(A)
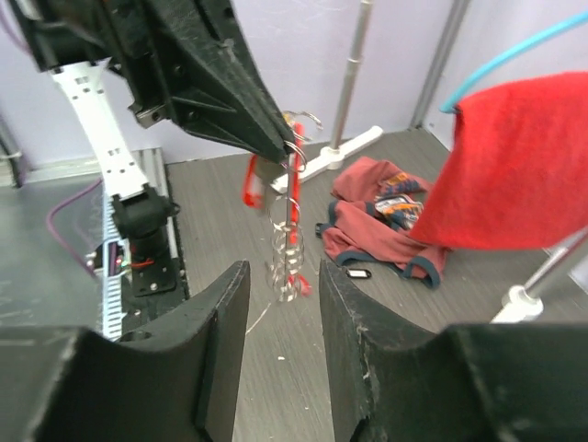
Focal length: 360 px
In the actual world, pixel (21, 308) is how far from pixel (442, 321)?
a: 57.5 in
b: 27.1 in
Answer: b
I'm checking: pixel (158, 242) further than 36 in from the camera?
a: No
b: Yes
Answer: a
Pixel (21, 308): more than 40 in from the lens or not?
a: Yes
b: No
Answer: b
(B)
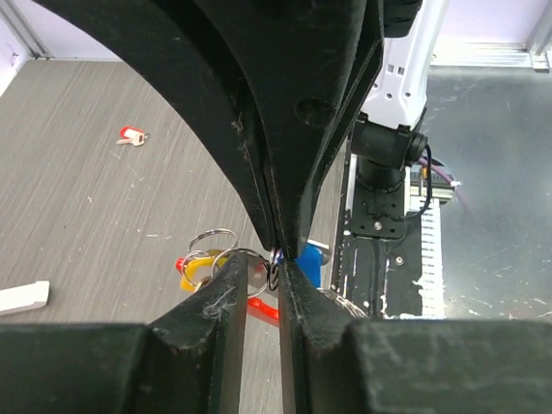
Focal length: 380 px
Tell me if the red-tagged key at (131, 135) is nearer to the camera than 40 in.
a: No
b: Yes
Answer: b
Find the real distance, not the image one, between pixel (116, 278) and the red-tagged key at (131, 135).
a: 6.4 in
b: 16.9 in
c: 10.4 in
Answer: c
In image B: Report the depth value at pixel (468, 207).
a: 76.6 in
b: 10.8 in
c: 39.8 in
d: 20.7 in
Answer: d
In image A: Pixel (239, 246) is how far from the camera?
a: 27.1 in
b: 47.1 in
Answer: a
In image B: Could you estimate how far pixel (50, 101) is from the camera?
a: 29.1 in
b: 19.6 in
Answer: a
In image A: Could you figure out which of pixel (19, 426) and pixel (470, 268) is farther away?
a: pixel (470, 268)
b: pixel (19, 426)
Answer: a
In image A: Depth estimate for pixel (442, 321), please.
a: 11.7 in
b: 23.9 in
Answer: b
